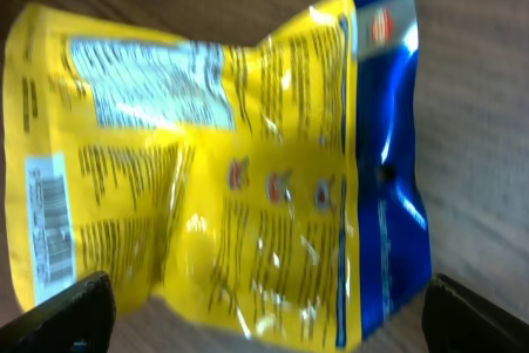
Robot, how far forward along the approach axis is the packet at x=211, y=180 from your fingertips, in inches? 2.3 in
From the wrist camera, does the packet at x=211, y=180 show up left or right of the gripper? left
